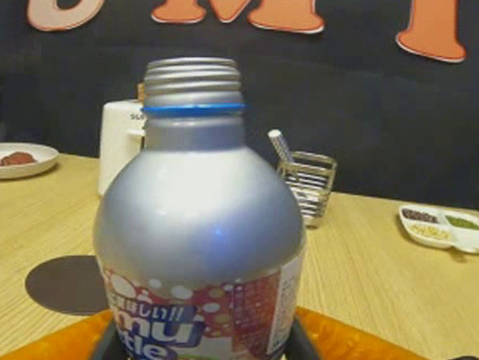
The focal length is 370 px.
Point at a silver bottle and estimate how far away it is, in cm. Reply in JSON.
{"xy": [198, 252], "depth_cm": 9.1}
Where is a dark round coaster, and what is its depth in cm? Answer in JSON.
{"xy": [65, 285], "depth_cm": 26.4}
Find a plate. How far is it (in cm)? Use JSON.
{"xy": [3, 174], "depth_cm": 51.6}
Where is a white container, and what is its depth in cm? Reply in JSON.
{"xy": [120, 143], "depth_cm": 44.9}
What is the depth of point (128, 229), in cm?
9.7
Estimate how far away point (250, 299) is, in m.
0.10
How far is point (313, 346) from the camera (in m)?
0.11
